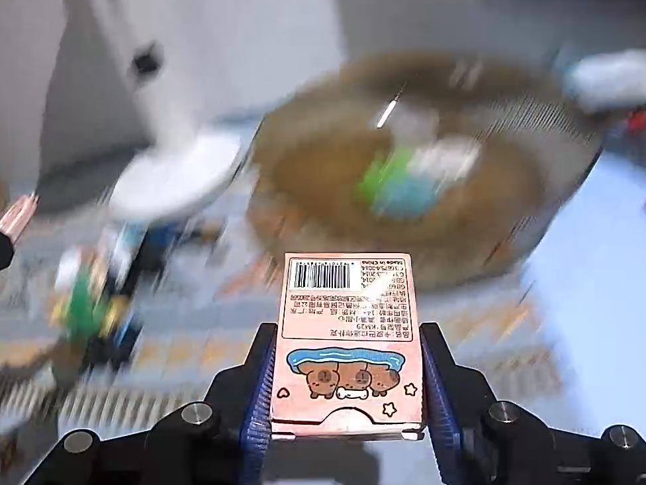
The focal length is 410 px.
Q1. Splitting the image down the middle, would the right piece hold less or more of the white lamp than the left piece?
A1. less

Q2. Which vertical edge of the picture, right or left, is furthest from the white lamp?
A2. right

